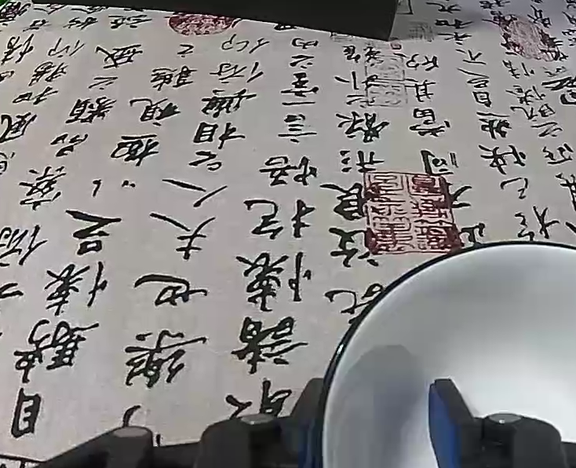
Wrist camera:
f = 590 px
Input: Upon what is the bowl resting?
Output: The bowl is resting on a surface covered with printed calligraphy.
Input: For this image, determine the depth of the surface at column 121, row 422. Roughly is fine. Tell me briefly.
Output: Around 7 in.
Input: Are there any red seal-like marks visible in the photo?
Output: Yes, red seal-like marks are visible.
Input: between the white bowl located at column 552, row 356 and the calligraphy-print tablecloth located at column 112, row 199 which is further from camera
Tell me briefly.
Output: I'd go with the calligraphy-print tablecloth.
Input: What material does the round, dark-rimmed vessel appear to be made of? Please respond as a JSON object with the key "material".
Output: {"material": "glazed ceramic or enamelled metal"}
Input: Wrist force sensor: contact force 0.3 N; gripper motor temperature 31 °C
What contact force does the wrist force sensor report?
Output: 0.3 N
